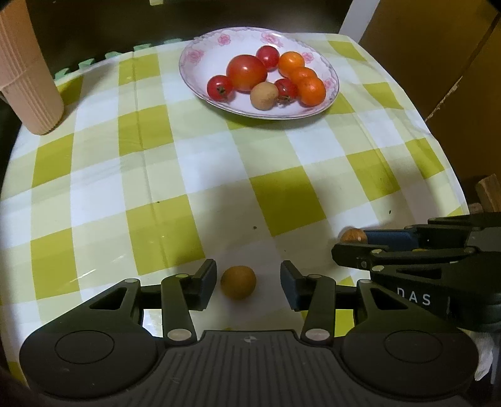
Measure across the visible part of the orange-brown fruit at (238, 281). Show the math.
Actual size ≈ 2.7 cm
Endpoints: (238, 265), (238, 301)
Size in pixels = 301 - 265 = 36 px
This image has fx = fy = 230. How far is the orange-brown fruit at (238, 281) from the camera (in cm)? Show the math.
Depth = focal length * actual size / size in pixels = 230 * 2.7 / 36 = 17.2 cm
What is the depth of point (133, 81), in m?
0.234
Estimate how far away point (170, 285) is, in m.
0.094
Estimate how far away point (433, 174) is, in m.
0.248
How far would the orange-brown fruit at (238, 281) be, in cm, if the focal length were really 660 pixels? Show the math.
Depth = focal length * actual size / size in pixels = 660 * 2.7 / 36 = 49.5 cm
